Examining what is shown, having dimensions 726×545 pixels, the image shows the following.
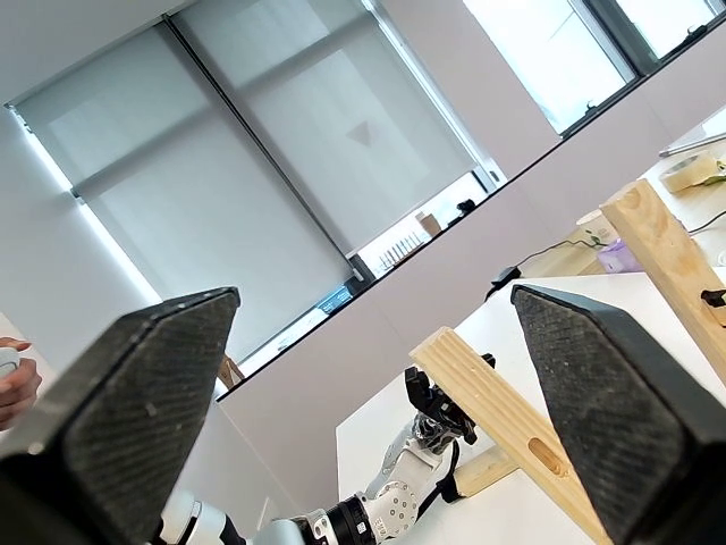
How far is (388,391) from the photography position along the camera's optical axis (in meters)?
0.975

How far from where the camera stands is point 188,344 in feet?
0.240

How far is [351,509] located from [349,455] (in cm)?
40.3

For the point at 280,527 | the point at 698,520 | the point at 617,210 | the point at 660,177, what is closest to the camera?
the point at 698,520

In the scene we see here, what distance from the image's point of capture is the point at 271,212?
2168mm

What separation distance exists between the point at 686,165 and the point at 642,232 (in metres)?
0.833

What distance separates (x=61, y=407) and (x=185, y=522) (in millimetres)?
382

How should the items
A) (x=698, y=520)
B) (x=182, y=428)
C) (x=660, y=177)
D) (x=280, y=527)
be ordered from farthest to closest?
(x=660, y=177) → (x=280, y=527) → (x=182, y=428) → (x=698, y=520)

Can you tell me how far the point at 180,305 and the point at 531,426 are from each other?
240 mm

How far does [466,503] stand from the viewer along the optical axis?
16.99 inches

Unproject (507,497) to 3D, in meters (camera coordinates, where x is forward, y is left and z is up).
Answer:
(0.397, -0.156, -0.249)

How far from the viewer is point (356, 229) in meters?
2.253

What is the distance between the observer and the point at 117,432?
54 mm

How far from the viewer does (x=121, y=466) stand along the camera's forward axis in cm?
5.5

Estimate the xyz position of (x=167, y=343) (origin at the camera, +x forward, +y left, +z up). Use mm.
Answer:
(67, 39, -12)

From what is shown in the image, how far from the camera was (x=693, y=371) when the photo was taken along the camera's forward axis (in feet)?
1.212

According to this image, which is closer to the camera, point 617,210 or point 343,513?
point 617,210

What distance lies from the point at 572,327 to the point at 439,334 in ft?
0.596

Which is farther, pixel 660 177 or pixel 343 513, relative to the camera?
pixel 660 177

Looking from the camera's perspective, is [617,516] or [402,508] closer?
[617,516]

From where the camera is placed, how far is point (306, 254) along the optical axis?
2.200 m

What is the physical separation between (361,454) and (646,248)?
68.1 centimetres

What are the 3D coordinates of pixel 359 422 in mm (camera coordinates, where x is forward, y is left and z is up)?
(930, 33, -382)
